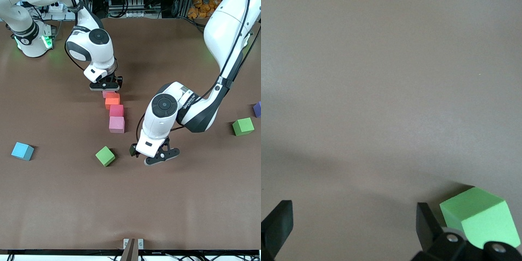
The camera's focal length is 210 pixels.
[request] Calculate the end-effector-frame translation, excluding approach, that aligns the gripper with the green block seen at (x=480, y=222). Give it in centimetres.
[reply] 14.0 to the right / 4.8 down
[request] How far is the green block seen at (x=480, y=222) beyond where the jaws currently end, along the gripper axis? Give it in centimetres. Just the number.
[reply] 7.4
